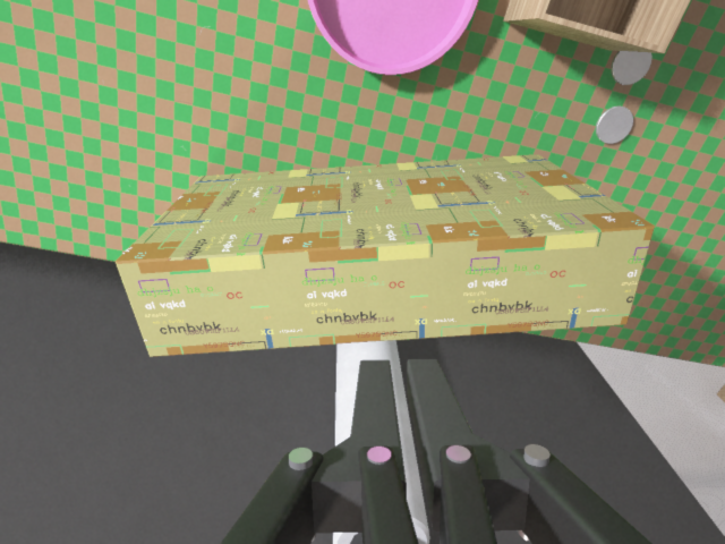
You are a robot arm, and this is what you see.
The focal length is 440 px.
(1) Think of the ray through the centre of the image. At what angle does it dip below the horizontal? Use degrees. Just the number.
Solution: 62
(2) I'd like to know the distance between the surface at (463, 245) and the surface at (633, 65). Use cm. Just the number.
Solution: 16.6
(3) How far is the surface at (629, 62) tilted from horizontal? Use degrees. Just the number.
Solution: 0
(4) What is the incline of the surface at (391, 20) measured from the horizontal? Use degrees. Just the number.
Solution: 0
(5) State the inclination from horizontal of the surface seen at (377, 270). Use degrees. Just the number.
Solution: 0
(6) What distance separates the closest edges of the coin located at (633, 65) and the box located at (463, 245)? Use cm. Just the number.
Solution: 5.3
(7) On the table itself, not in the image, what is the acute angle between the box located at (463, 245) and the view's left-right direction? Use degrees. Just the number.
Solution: 3
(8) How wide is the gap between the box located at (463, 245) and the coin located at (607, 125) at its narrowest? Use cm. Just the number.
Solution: 3.4
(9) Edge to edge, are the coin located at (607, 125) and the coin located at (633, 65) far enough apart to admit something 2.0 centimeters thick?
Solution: no
